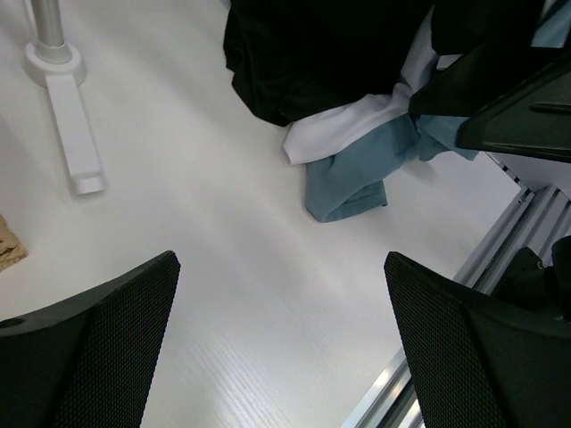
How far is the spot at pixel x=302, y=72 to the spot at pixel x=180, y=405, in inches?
They're about 17.9 inches apart.
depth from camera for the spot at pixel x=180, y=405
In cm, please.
I'd estimate 30.0 centimetres.
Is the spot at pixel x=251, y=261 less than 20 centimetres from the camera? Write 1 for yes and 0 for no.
0
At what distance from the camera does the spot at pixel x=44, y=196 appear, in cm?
I'd estimate 34.2 centimetres.
